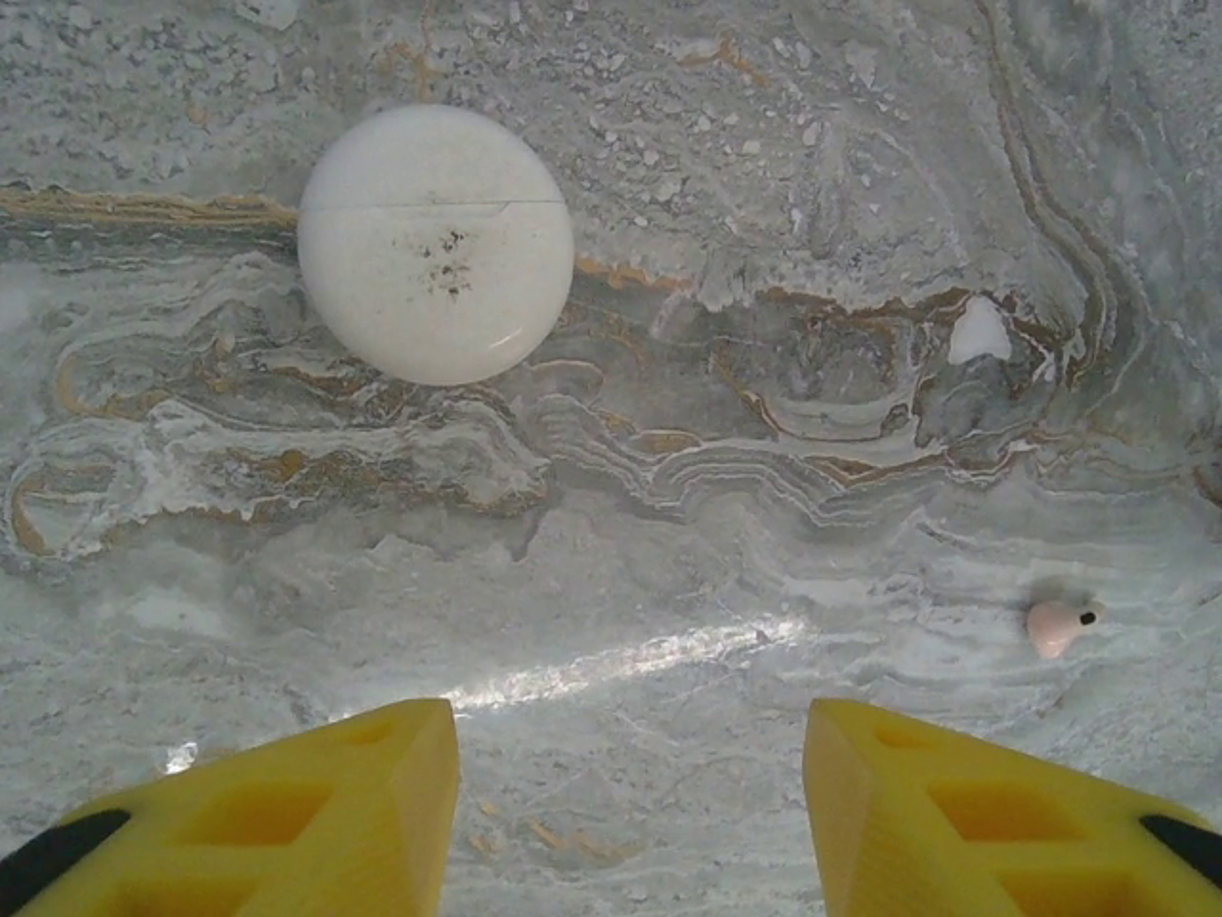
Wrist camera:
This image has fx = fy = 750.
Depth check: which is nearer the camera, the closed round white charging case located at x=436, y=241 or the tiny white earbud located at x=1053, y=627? the closed round white charging case
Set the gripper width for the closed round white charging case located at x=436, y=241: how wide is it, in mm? 48 millimetres
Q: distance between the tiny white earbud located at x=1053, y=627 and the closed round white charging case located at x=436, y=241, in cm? 20 centimetres
